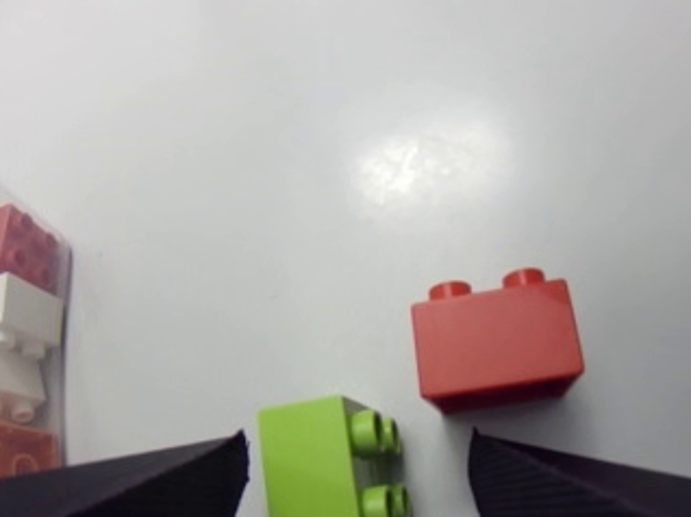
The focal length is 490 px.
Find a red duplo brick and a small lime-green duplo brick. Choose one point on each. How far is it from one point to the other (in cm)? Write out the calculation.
Red duplo brick: at (498, 346), depth ≈ 8.8 cm
Small lime-green duplo brick: at (327, 476), depth ≈ 9.1 cm
Offset in the image plane ≈ 4.0 cm
Depth offset = 9.1 - 8.8 = 0.3 cm
Straight-line distance = √(offset in the image plane² + depth offset²) = √(4.0² + 0.3²) = 4.0 cm
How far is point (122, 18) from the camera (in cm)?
22.8
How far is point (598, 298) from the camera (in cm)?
11.4
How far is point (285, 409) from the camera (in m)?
0.096
